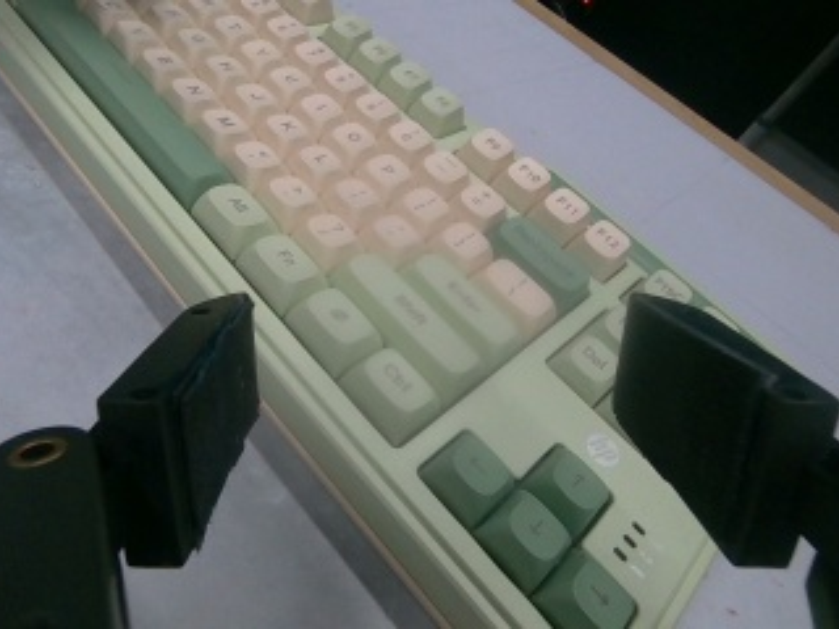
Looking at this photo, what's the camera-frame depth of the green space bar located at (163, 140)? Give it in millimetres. Approx. 176 millimetres
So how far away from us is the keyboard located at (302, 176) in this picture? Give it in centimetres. Approx. 19 centimetres
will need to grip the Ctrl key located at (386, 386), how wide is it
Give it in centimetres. Approx. 2 centimetres
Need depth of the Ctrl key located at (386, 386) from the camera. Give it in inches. Approx. 6 inches
